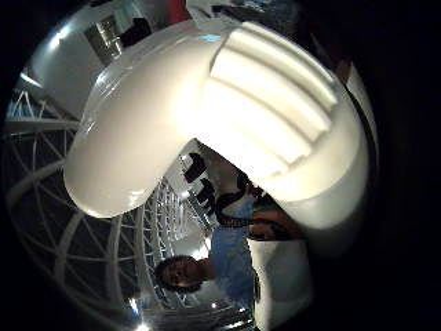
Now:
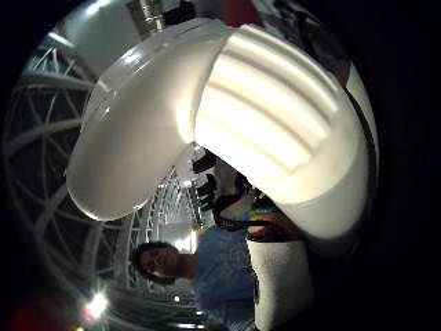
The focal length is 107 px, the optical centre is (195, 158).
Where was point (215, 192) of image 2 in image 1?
[214, 194]
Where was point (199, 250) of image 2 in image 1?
[211, 251]
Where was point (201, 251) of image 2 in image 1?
[214, 252]
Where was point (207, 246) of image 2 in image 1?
[217, 245]
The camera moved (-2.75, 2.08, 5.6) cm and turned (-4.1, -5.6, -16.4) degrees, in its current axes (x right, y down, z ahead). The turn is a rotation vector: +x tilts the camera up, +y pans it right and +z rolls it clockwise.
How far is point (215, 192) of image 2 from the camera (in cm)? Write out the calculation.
In image 1: (214, 194)
Lens distortion: small
Corrected for the turn = (214, 194) rotated by (4.1, 5.6, 16.4) degrees = (214, 192)
Disparity in x = 214 - 215 = -1 px, too small to triangulate
Estimated depth ≈ 428.7 cm
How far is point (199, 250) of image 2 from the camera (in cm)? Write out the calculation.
In image 1: (211, 251)
Lens distortion: too large to triangulate
Estimated depth ≈ 43.8 cm
